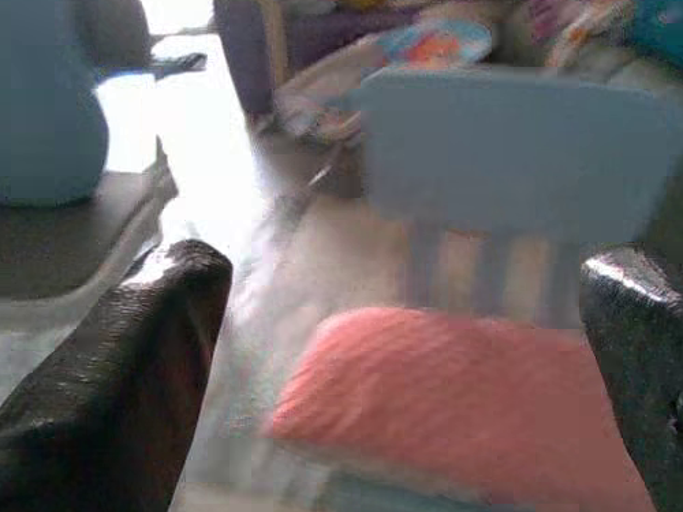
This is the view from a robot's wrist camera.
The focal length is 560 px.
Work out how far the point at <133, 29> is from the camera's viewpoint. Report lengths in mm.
769
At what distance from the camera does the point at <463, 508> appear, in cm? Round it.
55
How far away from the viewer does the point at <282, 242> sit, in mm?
1344
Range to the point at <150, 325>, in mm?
73
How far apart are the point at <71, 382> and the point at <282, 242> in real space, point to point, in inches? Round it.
51
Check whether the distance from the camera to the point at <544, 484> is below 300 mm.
Nope.
